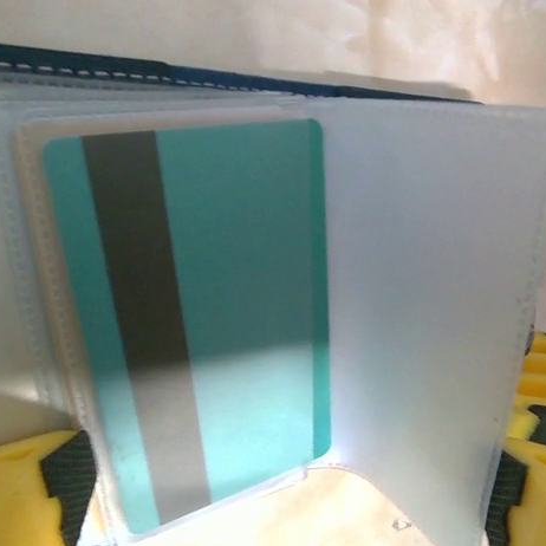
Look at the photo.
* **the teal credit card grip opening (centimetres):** 5.6
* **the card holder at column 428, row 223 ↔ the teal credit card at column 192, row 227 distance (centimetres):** 4.5
